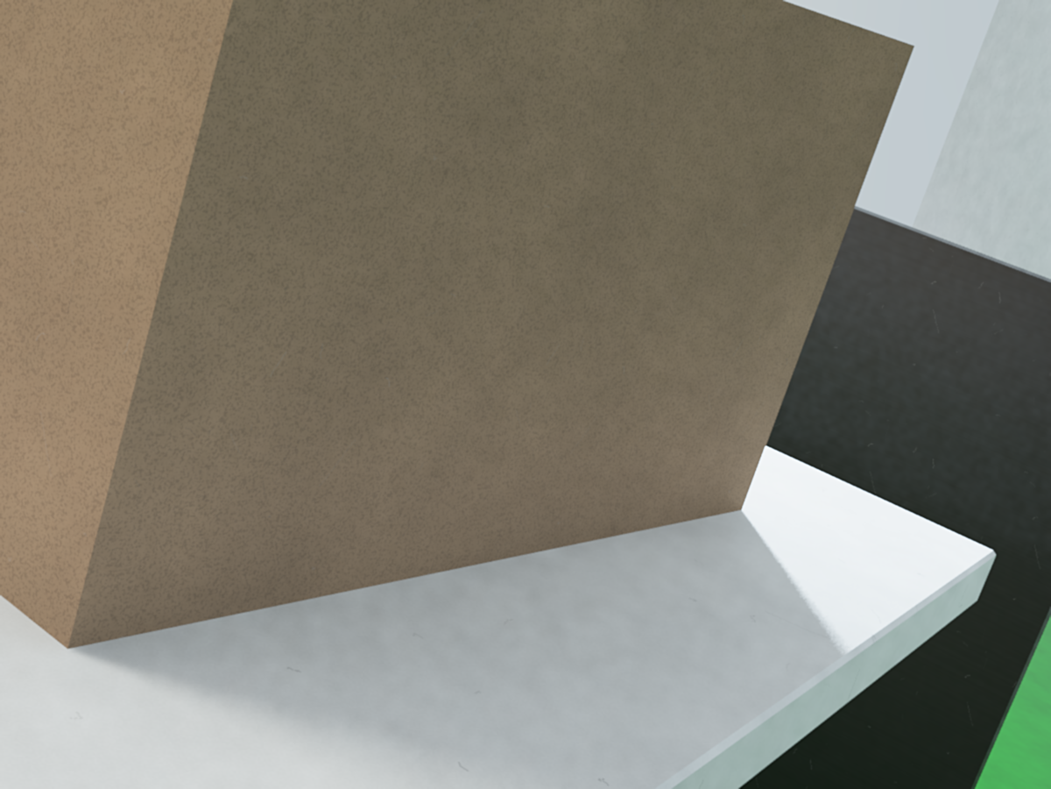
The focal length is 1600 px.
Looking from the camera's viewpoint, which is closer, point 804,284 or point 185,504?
point 185,504

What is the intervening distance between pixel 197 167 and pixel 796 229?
331 mm

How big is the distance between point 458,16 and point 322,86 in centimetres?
5.2

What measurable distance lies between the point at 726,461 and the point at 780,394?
4.3cm

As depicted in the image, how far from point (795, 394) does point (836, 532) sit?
342 mm

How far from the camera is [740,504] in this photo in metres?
0.734

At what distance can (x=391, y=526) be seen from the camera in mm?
526

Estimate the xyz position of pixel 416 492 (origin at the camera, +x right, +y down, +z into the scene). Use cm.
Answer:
(-3.6, 3.2, 52.9)

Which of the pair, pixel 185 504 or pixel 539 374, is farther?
pixel 539 374

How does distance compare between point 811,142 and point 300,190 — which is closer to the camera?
point 300,190

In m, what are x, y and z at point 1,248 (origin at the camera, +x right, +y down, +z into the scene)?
(-0.145, -0.040, 0.441)

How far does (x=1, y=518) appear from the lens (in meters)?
0.446

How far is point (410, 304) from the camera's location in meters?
0.485

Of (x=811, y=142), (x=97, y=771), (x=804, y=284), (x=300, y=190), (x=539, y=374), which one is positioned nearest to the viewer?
(x=97, y=771)

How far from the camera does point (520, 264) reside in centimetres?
52.1

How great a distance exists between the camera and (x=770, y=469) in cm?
81.9

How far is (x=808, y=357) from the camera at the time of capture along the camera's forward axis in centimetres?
107.8

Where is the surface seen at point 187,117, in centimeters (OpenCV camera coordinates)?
(-8.4, -6.8, 39.5)

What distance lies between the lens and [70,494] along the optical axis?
0.428 m

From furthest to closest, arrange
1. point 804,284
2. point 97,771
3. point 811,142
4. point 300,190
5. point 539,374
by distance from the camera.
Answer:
point 804,284 → point 811,142 → point 539,374 → point 300,190 → point 97,771

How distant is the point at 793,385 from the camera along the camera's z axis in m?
1.085

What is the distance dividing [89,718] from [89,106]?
0.157 m

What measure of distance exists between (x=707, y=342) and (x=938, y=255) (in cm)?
43.5
